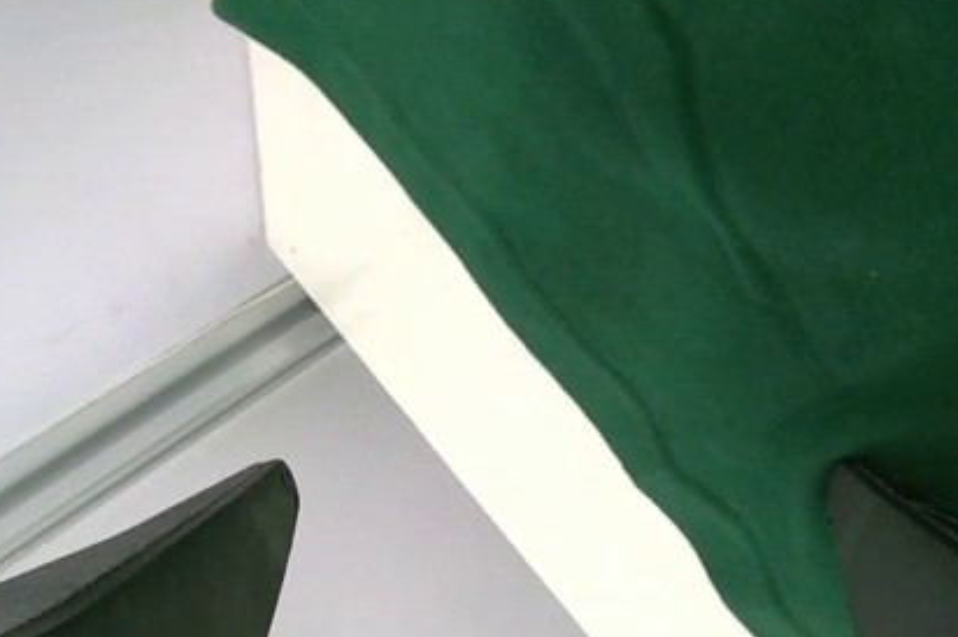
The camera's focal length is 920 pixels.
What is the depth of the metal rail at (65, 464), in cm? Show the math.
True size ≈ 3.4 cm
Edge pixels: (44, 431), (91, 506)
Apparent size = √((91 − 44)² + (506 − 431)²) = 89 px
Distance = focal length × true size ÷ apparent size = 920 × 3.4 ÷ 89 = 35.1 cm
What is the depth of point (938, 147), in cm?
9.7
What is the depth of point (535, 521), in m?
0.293
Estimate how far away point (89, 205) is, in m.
0.243
